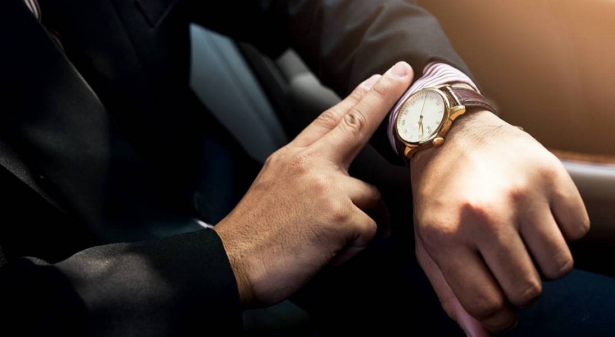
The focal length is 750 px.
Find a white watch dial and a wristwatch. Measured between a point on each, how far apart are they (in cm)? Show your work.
White watch dial: pixel (420, 116), depth ≈ 43.9 cm
Wristwatch: pixel (433, 116), depth ≈ 43.2 cm
Gap across the image ≈ 0.6 cm
Depth gap = 43.9 - 43.2 = 0.7 cm
Total distance = √(gap across the image² + depth gap²) = √(0.6² + 0.7²) = 0.9 cm
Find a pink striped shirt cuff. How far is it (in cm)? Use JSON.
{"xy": [428, 81], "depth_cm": 46.4}
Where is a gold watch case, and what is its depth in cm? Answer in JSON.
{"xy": [436, 132], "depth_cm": 42.3}
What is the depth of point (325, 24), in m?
0.55
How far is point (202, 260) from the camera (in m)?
0.40
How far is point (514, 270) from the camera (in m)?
0.37
